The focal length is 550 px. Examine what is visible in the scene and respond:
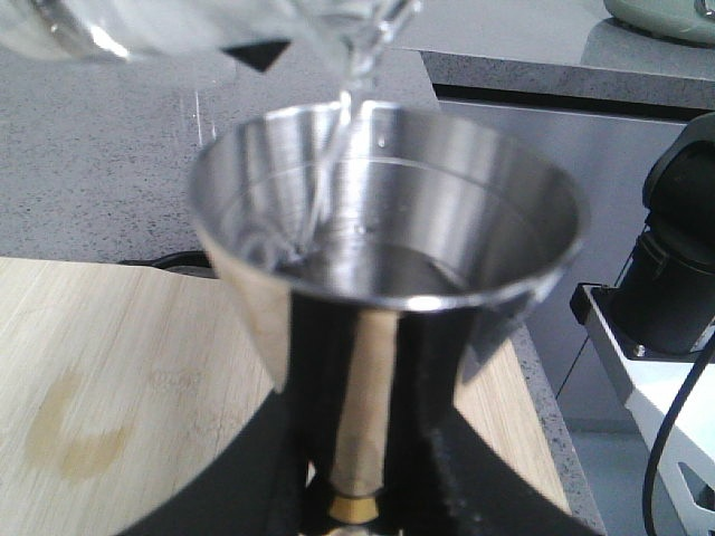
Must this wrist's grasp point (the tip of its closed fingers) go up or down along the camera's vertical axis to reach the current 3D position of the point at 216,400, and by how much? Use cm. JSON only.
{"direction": "down", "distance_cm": 2.9}

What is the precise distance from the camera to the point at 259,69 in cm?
9.4

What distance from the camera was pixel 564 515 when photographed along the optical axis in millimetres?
64

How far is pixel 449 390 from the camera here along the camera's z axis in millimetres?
75

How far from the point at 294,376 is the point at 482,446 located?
0.029m

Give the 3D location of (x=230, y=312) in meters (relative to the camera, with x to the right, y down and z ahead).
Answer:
(-0.061, 0.032, 0.262)

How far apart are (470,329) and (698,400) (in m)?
0.410

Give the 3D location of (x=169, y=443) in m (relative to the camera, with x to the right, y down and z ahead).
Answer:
(-0.070, 0.073, 0.204)

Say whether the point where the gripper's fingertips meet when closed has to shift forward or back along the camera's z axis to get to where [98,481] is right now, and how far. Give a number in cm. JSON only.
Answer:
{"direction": "forward", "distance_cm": 7.5}

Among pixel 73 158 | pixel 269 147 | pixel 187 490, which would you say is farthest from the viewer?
pixel 73 158

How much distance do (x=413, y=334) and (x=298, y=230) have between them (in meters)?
0.064

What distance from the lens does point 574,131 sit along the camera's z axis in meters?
0.775

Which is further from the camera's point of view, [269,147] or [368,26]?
[269,147]

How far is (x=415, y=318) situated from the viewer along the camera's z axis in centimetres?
6.0

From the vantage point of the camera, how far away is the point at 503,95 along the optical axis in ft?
2.458

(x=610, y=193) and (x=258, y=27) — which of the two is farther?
(x=610, y=193)

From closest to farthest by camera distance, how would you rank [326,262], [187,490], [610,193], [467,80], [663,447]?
[187,490], [326,262], [663,447], [467,80], [610,193]

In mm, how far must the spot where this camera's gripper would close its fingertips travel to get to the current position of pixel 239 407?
117

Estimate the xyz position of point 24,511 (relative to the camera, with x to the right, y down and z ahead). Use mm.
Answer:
(-109, 87, 180)

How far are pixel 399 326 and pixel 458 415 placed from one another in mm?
34

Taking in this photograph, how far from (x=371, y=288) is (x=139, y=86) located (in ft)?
1.485

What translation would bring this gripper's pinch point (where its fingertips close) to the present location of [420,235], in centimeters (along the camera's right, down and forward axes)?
(1.5, -3.5, 0.9)

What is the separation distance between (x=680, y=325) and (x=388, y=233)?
14.43 inches

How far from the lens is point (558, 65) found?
71.3 centimetres

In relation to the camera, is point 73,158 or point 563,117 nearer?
point 73,158

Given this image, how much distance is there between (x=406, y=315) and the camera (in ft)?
0.197

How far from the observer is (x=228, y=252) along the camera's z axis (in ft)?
0.230
